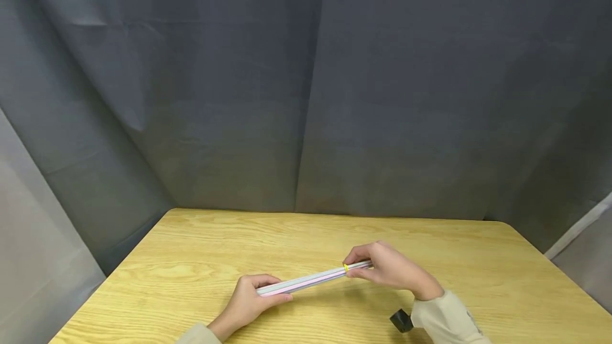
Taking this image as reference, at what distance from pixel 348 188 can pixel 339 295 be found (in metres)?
0.272

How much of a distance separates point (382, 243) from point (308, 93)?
12.97 inches

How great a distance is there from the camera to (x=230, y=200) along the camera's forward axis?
689mm

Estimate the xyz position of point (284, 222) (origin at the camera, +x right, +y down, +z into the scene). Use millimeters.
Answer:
(-38, 163, 664)

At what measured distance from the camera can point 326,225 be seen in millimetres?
645

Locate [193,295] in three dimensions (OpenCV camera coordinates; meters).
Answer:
(-0.209, 0.275, 0.468)

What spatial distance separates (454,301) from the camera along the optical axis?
314mm

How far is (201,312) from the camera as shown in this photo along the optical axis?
43.5 cm

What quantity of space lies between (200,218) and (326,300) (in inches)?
16.93

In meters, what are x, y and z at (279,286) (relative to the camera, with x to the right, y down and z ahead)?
(-0.032, 0.226, 0.413)

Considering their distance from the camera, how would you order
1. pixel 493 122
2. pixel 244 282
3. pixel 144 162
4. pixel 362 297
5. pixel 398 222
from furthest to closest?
pixel 398 222 > pixel 144 162 > pixel 493 122 > pixel 362 297 > pixel 244 282

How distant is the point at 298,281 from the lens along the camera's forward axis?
1.350ft

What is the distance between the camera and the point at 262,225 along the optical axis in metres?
0.655

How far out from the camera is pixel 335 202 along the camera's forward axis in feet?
2.123

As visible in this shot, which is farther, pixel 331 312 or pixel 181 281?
pixel 181 281

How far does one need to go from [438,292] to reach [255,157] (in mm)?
450

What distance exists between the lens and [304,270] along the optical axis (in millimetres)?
512

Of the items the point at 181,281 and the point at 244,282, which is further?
the point at 181,281

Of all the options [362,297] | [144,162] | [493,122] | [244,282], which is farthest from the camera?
[144,162]

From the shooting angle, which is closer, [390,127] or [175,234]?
[390,127]

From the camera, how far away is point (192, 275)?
511 millimetres

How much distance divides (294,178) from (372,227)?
0.258 metres

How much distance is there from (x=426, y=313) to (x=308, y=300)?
212mm
